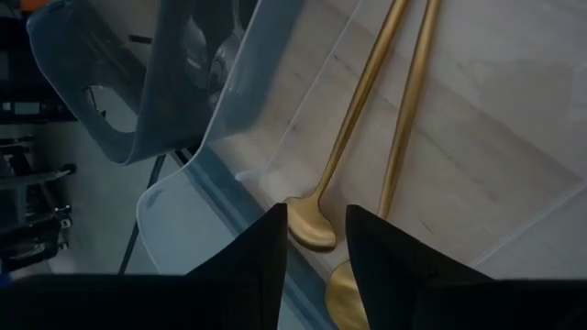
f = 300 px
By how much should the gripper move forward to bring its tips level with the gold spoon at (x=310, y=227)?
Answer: 1.7 in
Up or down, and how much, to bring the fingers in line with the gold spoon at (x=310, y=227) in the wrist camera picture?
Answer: down by 1.2 in
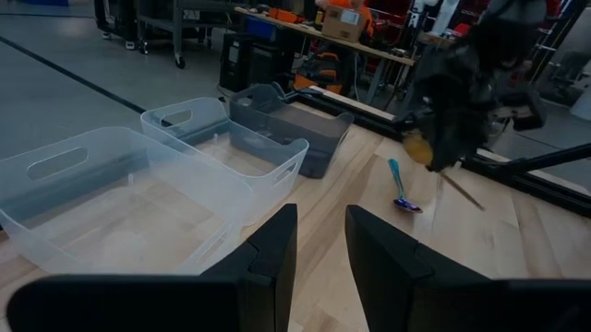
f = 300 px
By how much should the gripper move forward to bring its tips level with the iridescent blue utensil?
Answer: 12.7 in
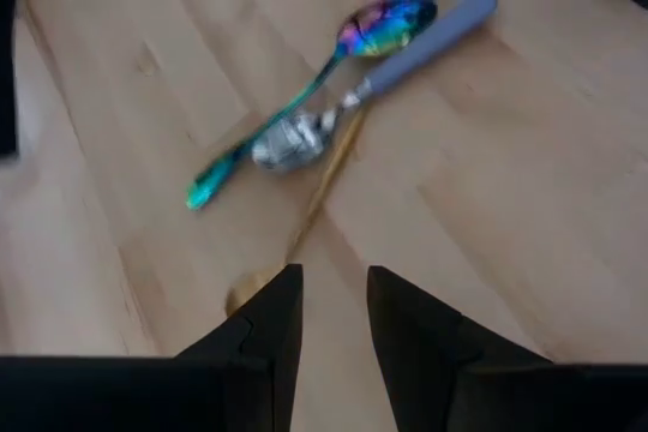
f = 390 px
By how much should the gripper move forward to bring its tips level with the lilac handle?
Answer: 5.8 in
